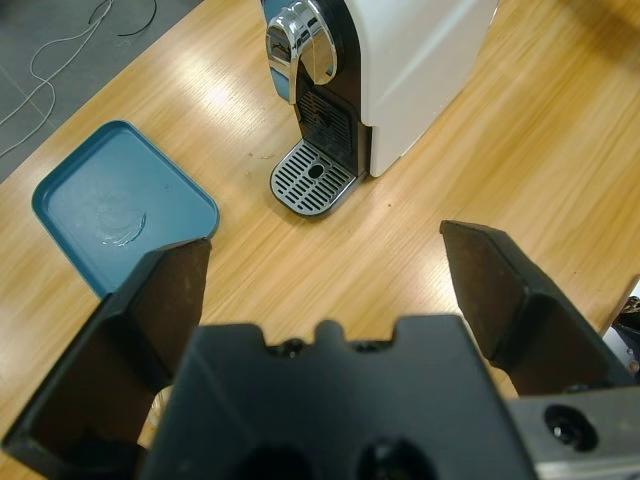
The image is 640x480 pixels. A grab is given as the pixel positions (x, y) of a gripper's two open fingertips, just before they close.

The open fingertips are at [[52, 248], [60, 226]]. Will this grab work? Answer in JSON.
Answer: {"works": false, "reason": "off_balance"}

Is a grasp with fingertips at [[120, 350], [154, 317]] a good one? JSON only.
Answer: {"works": false, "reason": "misses"}

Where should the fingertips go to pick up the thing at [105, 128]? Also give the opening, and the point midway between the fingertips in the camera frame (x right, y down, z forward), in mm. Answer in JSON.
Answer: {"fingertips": [[150, 158], [165, 144]], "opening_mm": 27, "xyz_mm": [-223, -143, 392]}

